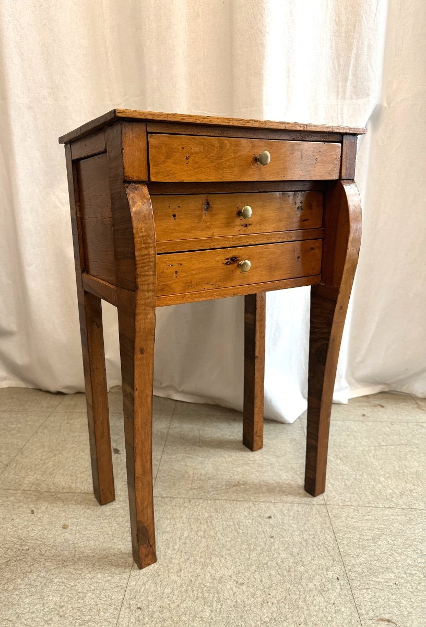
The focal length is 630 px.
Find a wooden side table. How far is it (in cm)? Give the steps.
Position in the image: (206, 250)
Edges: (134, 560), (241, 122)
Size in pixels = √((241 − 134)² + (560 − 122)²) = 451 px
Actual size ≈ 72.1 cm
Distance = focal length × actual size / size in pixels = 630 × 72.1 / 451 = 100.7 cm
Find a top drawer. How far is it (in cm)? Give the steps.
Position in the image: (238, 160)
Edges: (150, 158), (339, 162)
Size in pixels = √((339 − 150)² + (162 − 158)²) = 189 px
Actual size ≈ 28.7 cm
Distance = focal length × actual size / size in pixels = 630 × 28.7 / 189 = 95.7 cm
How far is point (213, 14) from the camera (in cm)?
138.3
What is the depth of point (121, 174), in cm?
88.4
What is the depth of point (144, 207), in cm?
88.8
